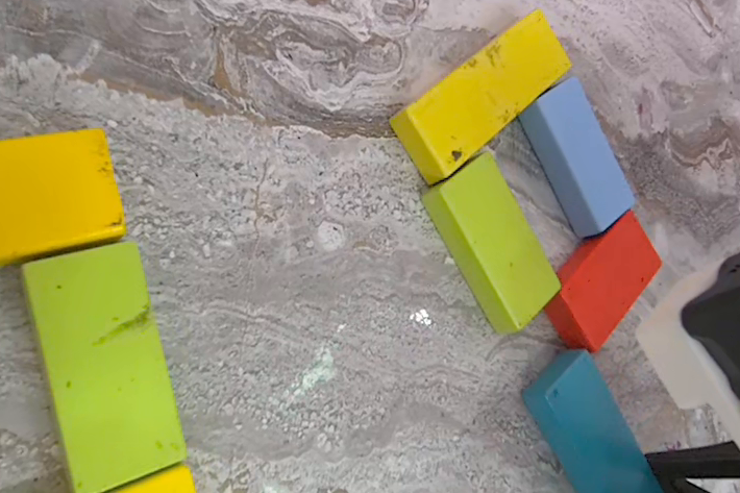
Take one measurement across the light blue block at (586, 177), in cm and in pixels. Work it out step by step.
Physical size ≈ 6.0 cm
Endpoints: (545, 93), (610, 225)
Apparent size = √((610 - 545)² + (225 - 93)²) = 147 px
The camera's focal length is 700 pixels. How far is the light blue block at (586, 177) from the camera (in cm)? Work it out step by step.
Distance = focal length × physical size / apparent size = 700 × 6.0 / 147 = 28.6 cm
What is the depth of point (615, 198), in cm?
30.7
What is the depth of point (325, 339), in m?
0.242
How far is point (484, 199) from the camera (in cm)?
27.0
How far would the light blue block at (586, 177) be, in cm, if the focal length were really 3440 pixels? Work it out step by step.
Distance = focal length × physical size / apparent size = 3440 × 6.0 / 147 = 140.4 cm
